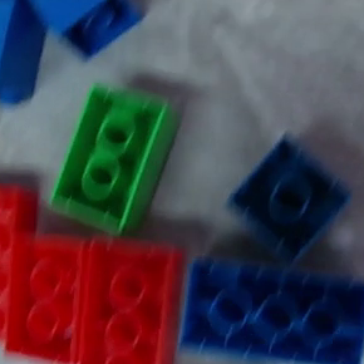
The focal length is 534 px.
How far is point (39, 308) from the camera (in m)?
0.198
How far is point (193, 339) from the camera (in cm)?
18.2
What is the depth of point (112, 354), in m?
0.194
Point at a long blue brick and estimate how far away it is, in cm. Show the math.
Location: (275, 315)
Endpoints: (269, 361), (282, 270)
Span in the image = sqrt((282 - 269)**2 + (361 - 270)**2) = 92 px
Actual span ~ 3.2 cm
Distance = focal length * actual span / span in the image = 534 * 3.2 / 92 = 18.6 cm
